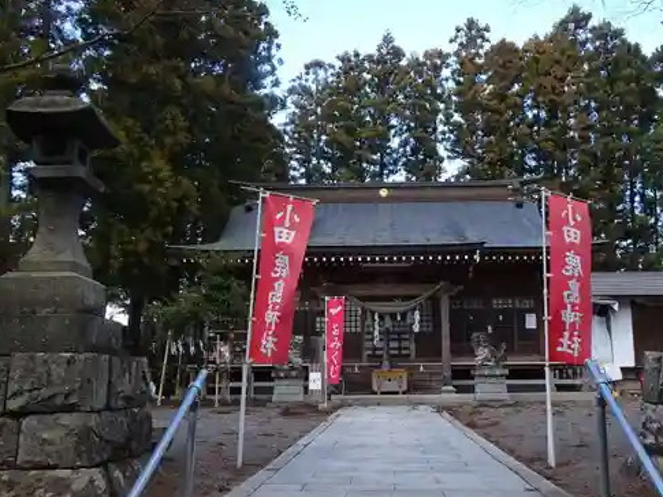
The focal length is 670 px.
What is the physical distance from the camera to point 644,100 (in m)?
29.4

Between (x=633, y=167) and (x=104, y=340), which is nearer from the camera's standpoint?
(x=104, y=340)

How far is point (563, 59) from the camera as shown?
3026 centimetres

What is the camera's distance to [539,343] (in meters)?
18.5

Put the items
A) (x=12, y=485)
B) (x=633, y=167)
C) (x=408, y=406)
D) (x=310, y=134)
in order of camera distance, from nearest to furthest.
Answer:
(x=12, y=485), (x=408, y=406), (x=633, y=167), (x=310, y=134)

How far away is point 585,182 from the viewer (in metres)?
28.4

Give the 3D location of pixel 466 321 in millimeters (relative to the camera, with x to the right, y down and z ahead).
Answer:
(3859, 2086, 18999)

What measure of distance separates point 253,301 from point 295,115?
30178 millimetres

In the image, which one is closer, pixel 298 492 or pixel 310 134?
pixel 298 492

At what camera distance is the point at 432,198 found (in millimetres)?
22987

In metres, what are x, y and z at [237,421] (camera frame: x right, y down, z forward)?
(-1.60, 2.95, 11.50)

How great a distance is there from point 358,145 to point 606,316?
17235 mm

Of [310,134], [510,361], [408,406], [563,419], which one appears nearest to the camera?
[563,419]

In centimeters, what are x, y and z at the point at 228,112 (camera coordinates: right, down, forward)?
(-284, -378, 1911)

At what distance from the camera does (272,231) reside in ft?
22.1

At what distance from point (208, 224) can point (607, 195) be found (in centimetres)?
1734

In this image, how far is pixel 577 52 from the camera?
100 feet

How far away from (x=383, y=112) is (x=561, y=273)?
94.9ft

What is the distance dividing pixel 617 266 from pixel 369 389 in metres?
15.9

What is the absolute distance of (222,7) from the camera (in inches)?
269

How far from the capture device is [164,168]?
16197mm

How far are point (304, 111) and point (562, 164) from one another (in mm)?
13641

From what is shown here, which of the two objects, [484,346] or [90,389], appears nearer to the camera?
[90,389]
